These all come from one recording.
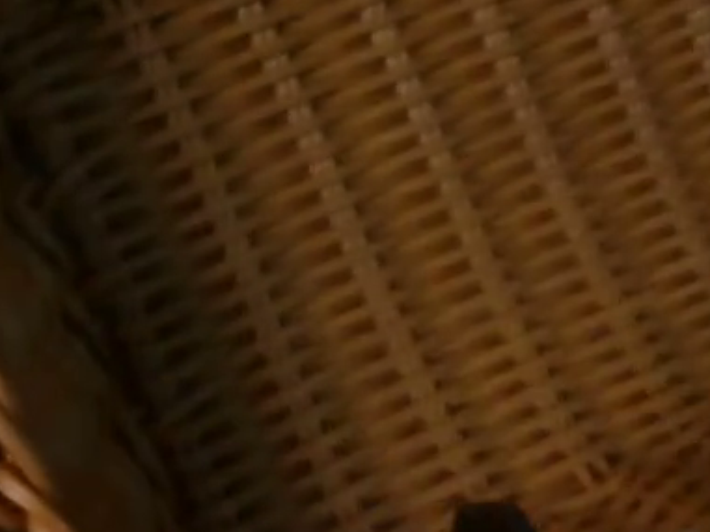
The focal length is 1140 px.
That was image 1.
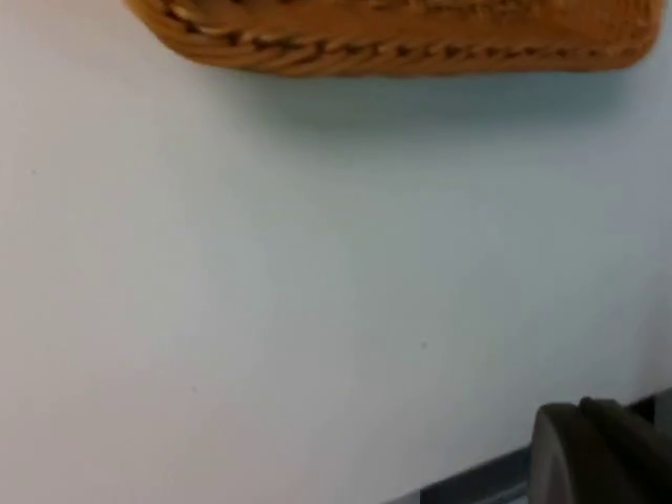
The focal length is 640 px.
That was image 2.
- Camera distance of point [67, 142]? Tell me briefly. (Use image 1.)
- 212 mm from the camera.
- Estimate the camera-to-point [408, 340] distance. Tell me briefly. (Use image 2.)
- Close to 348 mm.
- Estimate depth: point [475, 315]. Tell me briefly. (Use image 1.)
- Approximately 235 mm.
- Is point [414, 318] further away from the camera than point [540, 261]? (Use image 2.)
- No
